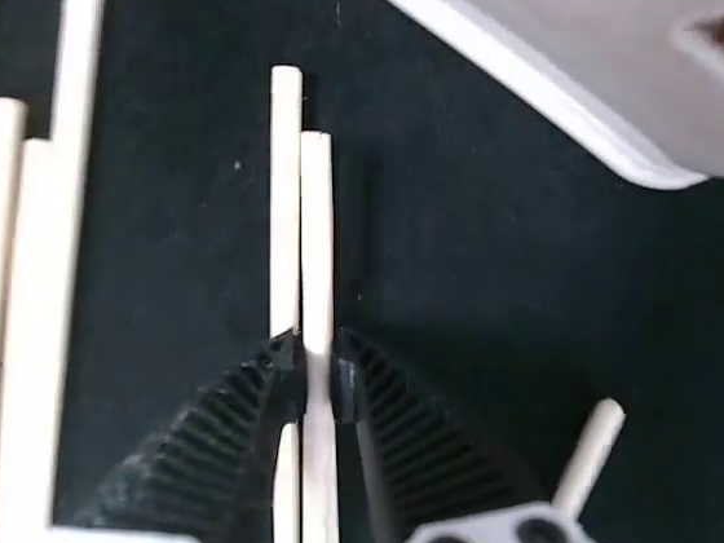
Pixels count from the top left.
**pixel (217, 43) or pixel (198, 542) nearer to camera
Tell me briefly.**
Checking pixel (217, 43) against pixel (198, 542), the one with less depth is pixel (198, 542).

**pixel (564, 504) or pixel (449, 163) nearer to camera
Tell me briefly.**
Checking pixel (564, 504) against pixel (449, 163), the one with less depth is pixel (449, 163).

**pixel (422, 484) or pixel (588, 261) nearer to camera
Tell me briefly.**
Checking pixel (422, 484) against pixel (588, 261), the one with less depth is pixel (422, 484).

